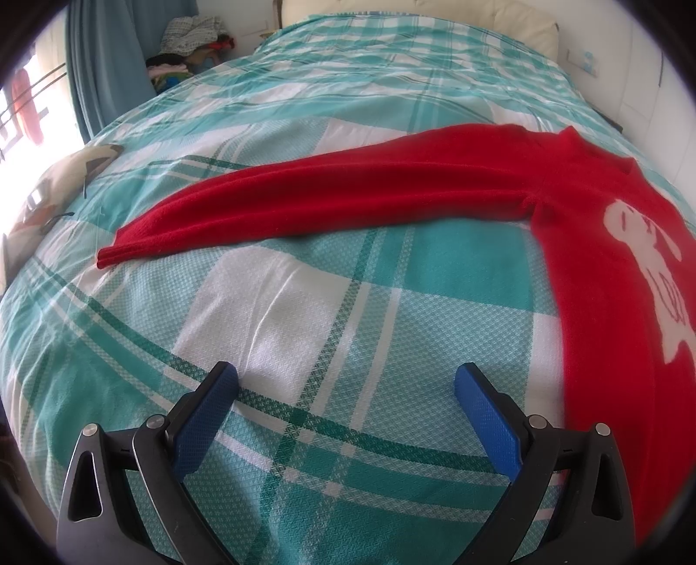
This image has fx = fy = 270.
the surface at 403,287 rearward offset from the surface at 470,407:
1.8 inches
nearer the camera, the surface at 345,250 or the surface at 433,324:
the surface at 433,324
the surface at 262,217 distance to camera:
6.3 inches
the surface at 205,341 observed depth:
4.6 inches
